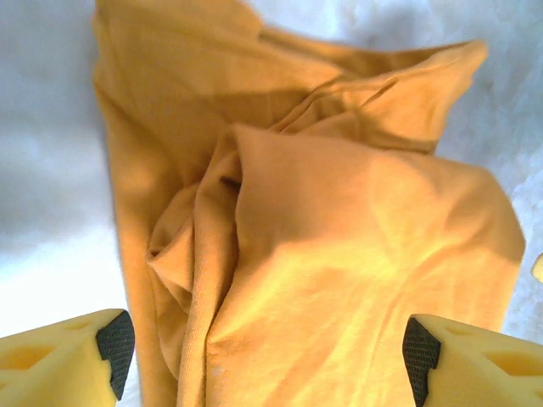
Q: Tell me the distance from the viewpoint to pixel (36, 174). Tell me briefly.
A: Somewhere near 11.1 cm.
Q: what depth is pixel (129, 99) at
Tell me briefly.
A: 11.3 cm or so.
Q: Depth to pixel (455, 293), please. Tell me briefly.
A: About 16.9 cm from the camera.
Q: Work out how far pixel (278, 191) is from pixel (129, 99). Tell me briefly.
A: Looks like 6.0 cm.
